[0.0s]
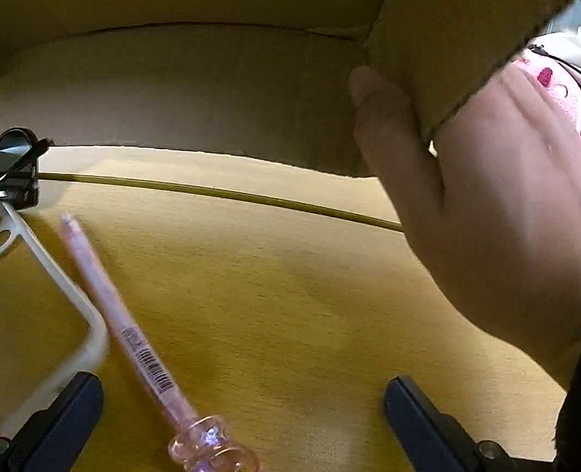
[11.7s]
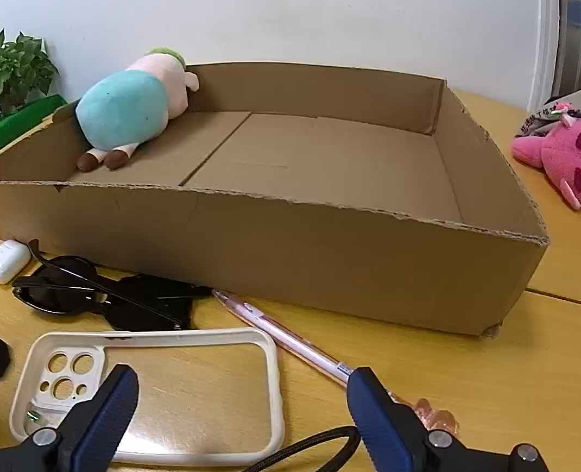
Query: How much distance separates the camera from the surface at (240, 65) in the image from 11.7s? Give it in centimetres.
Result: 41.3 centimeters.
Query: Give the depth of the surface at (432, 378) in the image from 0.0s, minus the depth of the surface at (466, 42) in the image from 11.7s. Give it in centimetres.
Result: -58.7 centimeters.
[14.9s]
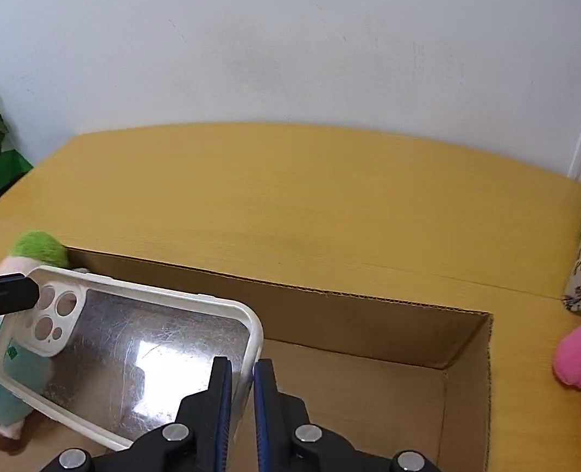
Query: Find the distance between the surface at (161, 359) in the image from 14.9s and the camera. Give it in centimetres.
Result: 13.4 centimeters.
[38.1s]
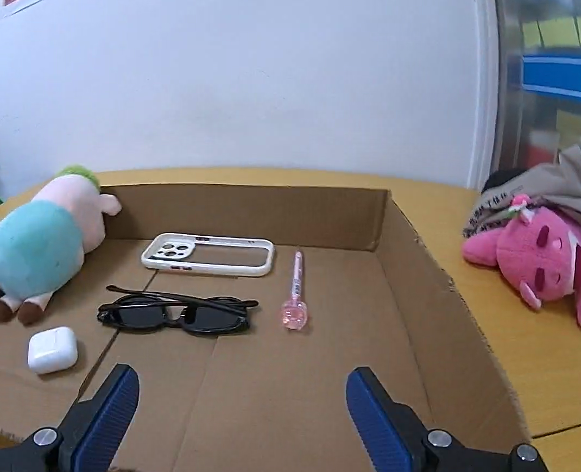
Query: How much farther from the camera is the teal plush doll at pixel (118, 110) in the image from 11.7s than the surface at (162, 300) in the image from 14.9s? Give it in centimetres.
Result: 16.4 centimeters.
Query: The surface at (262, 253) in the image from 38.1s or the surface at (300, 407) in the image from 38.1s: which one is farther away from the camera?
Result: The surface at (262, 253) in the image from 38.1s.
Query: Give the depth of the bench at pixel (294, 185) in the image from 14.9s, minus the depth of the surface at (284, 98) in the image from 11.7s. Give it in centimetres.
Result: 9.1 centimeters.
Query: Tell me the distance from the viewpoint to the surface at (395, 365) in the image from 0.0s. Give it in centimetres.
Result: 11.1 centimeters.
